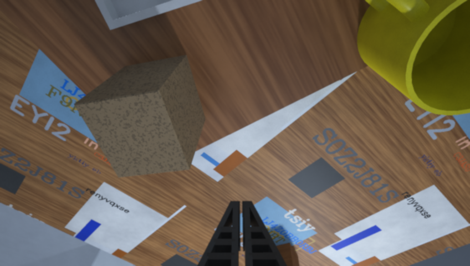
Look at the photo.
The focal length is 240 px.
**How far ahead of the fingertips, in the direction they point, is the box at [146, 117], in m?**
approximately 0.064 m

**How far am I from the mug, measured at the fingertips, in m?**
approximately 0.201 m

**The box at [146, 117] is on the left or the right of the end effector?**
left

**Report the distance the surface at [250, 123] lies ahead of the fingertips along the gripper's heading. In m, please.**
approximately 0.138 m

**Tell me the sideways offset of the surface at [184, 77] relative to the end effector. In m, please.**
left by 0.045 m

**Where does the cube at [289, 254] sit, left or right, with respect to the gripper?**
right

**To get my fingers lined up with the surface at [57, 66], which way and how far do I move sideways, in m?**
left by 0.169 m

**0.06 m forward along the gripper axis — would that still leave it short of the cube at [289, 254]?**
yep

